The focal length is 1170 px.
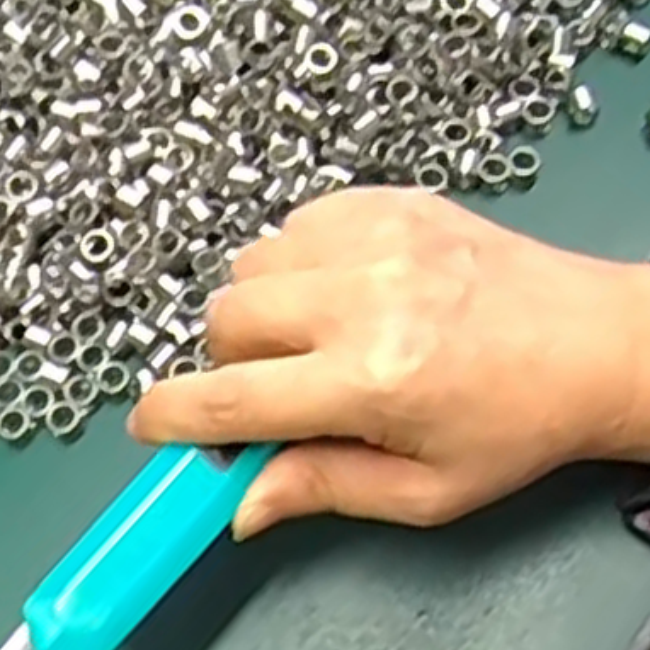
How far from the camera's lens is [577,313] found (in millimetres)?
293

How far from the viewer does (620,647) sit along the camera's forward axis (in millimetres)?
319

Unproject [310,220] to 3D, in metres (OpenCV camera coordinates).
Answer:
(-0.004, -0.028, 0.316)

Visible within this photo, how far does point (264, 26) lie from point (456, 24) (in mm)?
65

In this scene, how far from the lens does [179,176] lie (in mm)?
382

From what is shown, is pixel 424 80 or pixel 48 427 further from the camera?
pixel 424 80

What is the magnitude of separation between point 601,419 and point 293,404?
0.259 ft

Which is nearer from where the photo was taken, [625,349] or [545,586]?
[625,349]

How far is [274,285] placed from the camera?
0.968 feet

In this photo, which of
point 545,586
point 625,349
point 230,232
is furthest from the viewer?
point 230,232

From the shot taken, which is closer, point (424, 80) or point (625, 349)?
point (625, 349)

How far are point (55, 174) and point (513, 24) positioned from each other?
0.161 m

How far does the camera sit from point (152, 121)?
391 mm

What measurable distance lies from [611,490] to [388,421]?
94 millimetres

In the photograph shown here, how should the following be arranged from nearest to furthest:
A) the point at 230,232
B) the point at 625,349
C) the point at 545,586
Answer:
the point at 625,349 < the point at 545,586 < the point at 230,232

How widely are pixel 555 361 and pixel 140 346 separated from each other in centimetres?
14.0

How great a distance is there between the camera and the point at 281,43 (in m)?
0.398

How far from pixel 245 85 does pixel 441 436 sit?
0.165 m

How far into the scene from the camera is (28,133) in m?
0.393

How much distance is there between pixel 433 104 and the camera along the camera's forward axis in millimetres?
397

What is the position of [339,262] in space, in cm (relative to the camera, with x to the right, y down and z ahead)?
(0.4, -1.5, 28.9)

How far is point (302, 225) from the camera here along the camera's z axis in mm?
316

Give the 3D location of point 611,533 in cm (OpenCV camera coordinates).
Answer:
(8.3, 6.0, 33.2)
